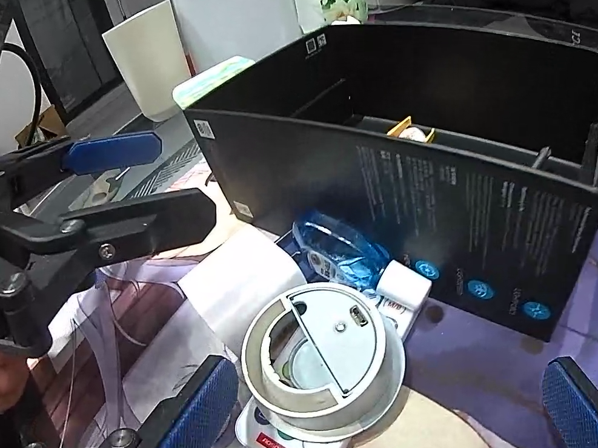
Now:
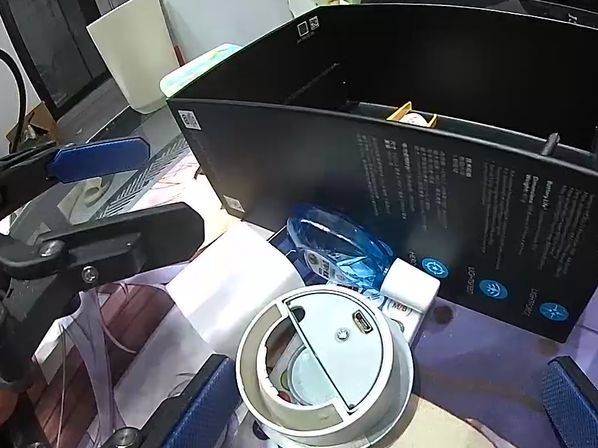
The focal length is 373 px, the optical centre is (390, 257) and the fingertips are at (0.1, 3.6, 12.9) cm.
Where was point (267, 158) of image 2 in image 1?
[275, 167]
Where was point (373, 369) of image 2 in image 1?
[367, 359]
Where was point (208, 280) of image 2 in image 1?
[217, 278]
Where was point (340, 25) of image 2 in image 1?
[346, 43]
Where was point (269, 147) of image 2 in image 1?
[277, 157]
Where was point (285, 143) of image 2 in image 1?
[292, 154]
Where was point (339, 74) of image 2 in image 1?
[345, 89]
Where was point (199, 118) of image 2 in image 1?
[213, 127]
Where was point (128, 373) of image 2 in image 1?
[137, 364]
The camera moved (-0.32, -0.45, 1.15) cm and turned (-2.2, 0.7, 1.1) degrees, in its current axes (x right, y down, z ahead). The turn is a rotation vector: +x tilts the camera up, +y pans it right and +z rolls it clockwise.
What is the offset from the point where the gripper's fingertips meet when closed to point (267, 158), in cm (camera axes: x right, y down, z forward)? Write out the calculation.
Match in image 1: (275, 167)
Lens distortion: small
Without the rotation = (275, 167) rotated by (2.2, -0.7, -1.1) degrees = (267, 154)
Disparity in y = 154 - 158 = -4 px, too small to triangulate
Depth: about 12.6 cm
Right of the camera: about -4.5 cm
Down from the camera: about -3.6 cm
Offset = (right, down, depth) - fingertips = (-4.5, -3.6, 12.6) - (0.1, 3.6, 12.9) = (-4.6, -7.2, -0.3) cm
If I closed now, would that point be between the fingertips? no
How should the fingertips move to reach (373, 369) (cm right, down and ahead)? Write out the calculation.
Match in image 1: (367, 359)
Lens distortion: small
Without the rotation = (367, 359) rotated by (2.2, -0.7, -1.1) degrees = (364, 344)
Disparity in y = 344 - 369 = -25 px
Pixels from centre = 344 - 257 = 87 px
Depth = (focal length * move down - pixels from centre * move ahead) / disparity = (373 * (-0.45) - 87 * 1.15) / (-25) = (-167.85 - 100.05) / (-25) = -267.9 / (-25) = 10.7 cm
Right of the camera = (x - centre x) * depth / focal length = (373 - 390) * 10.7 / 373 = -0.5 cm
Down from the camera = (y - centre y) * depth / focal length = (369 - 257) * 10.7 / 373 = 3.2 cm
Offset = (right, down, depth) - fingertips = (-0.5, 3.2, 10.7) - (0.1, 3.6, 12.9) = (-0.6, -0.4, -2.2) cm
If I closed now, would that point be between the fingertips? yes
